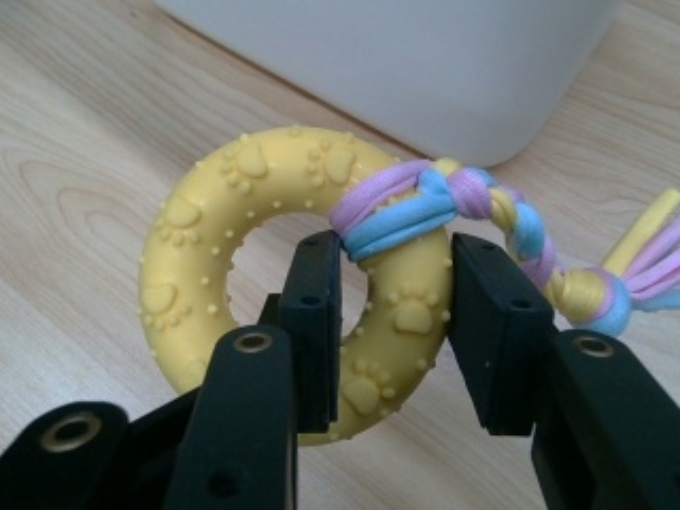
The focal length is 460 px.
[INFO] the point at <574, 124> depth (from camera) (mm): 232
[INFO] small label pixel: not visible
[INFO] the point at <468, 179> camera distance (mm): 93
[INFO] depth diff the point at <69, 147> - the white bin located at <398, 64> (mm): 58
